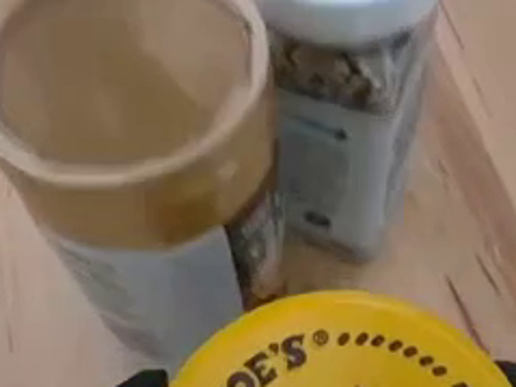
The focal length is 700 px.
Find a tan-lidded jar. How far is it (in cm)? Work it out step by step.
Position in the image: (124, 117)
Endpoints: (39, 222), (266, 65)
Size in the image = sqrt((266 - 39)**2 + (222 - 65)**2) = 276 px
True size ~ 5.3 cm
Distance from the camera = focal length * true size / size in the image = 700 * 5.3 / 276 = 13.4 cm
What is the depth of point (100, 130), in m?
0.131
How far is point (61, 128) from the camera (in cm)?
13.1
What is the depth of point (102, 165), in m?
0.125
